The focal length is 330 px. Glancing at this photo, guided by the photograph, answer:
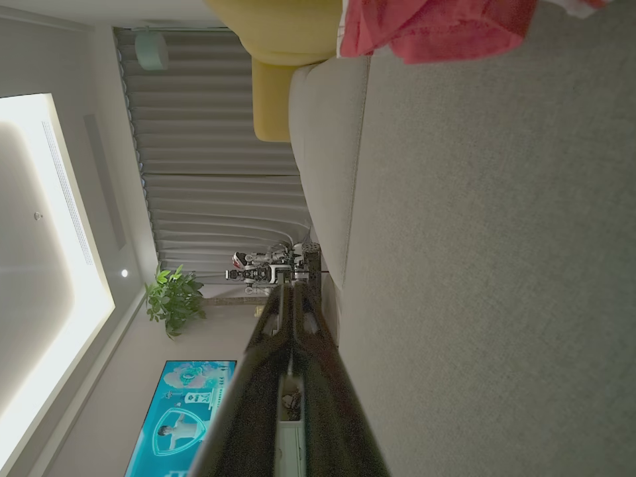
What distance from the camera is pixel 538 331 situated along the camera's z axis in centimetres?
16.3

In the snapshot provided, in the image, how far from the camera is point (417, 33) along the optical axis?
16.1 cm

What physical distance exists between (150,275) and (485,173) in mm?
4902

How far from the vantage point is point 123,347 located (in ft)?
11.06

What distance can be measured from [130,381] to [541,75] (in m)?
3.73

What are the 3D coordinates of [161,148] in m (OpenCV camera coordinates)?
(-1.846, -1.068, 3.781)

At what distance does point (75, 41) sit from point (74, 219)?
5.637 ft

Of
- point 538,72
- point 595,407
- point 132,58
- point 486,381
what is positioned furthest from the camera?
point 132,58

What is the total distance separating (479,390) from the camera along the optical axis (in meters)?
0.20

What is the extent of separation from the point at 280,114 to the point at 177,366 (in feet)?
8.72

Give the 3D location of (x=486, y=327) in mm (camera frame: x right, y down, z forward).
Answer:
(97, 52, 194)

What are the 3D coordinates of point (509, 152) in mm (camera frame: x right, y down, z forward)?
(97, -44, 178)

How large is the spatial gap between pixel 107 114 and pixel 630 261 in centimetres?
438.0

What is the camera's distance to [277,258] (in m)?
3.43

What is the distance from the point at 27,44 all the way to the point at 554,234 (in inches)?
141.62

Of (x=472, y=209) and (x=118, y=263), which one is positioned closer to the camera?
(x=472, y=209)

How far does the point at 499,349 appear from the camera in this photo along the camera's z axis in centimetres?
18.6

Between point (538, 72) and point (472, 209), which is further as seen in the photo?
point (472, 209)

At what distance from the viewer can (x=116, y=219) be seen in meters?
3.77

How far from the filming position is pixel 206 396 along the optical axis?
2.83m

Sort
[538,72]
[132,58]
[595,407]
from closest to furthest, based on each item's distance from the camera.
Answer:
[595,407] → [538,72] → [132,58]

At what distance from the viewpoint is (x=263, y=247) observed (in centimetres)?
447.5

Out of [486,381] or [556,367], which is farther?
[486,381]
